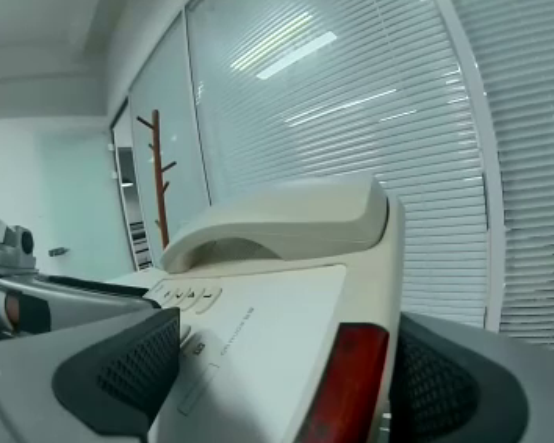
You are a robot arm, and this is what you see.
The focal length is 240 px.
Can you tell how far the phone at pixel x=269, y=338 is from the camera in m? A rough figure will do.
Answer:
roughly 0.07 metres
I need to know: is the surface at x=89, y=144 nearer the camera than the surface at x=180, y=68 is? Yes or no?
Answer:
no
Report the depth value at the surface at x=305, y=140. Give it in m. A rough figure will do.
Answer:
roughly 0.83 metres
